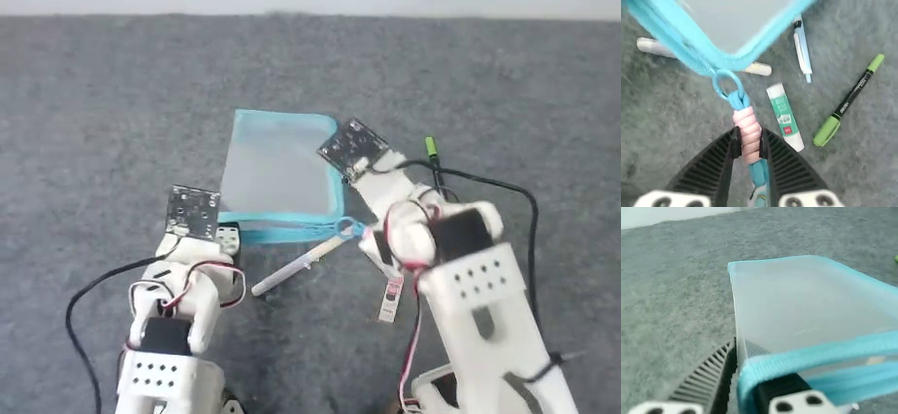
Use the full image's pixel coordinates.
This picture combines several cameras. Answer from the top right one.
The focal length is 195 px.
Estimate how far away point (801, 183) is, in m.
0.09
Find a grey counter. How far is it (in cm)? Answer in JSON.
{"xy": [867, 172], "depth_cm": 26.7}
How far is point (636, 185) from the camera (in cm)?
22.0
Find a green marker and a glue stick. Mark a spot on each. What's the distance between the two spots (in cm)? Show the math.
Green marker: at (848, 101), depth ≈ 24.8 cm
Glue stick: at (785, 117), depth ≈ 22.9 cm
Difference in the image plane ≈ 8.4 cm
Depth difference = 24.8 - 22.9 = 1.9 cm
Straight-line distance = √(difference in the image plane² + depth difference²) = √(8.4² + 1.9²) = 8.6 cm
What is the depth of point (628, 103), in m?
0.21
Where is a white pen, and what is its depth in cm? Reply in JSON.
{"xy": [653, 47], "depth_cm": 20.1}
